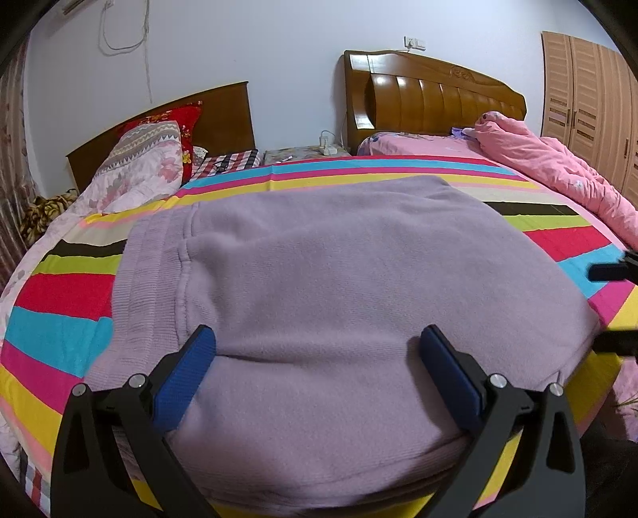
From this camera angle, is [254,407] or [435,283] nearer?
[254,407]

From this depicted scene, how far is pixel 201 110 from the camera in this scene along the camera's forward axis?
3.776ft

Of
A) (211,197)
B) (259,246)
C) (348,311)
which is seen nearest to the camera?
(348,311)

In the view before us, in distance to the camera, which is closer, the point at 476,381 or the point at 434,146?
the point at 476,381

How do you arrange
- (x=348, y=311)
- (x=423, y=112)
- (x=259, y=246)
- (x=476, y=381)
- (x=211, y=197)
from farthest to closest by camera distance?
(x=423, y=112) > (x=211, y=197) > (x=259, y=246) > (x=348, y=311) > (x=476, y=381)

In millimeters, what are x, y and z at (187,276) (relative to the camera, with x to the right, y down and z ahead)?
(-71, 8, 122)

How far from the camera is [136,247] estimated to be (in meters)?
0.134

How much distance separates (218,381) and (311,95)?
1.590 metres

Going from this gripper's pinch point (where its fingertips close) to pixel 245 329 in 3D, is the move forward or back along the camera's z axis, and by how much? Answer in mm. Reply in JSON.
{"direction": "back", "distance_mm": 26}

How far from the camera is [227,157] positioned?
4.201 feet

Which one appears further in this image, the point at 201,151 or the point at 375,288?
the point at 201,151

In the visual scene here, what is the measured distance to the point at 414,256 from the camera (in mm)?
131

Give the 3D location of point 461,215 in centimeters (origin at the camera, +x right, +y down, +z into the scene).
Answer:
(10.9, -3.6, 16.1)

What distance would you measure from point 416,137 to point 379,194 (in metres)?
1.267

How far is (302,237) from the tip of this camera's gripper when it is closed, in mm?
50

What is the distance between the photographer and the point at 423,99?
1.179 meters

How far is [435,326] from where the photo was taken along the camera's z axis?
9.5cm

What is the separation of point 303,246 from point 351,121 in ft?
4.831

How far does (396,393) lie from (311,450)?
3.8 centimetres

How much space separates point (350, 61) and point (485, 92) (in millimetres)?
1056

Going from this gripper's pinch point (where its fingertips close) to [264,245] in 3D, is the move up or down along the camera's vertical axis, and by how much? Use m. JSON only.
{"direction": "up", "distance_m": 0.044}

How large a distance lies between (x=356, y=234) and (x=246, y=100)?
4.883 ft

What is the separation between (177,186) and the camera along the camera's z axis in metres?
0.872

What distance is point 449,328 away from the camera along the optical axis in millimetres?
99

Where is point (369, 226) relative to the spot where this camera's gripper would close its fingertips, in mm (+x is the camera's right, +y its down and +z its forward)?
(32, -57, 16)

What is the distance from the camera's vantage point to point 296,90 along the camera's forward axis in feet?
4.016

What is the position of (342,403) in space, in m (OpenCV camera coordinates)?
(0.009, 0.051, 0.079)
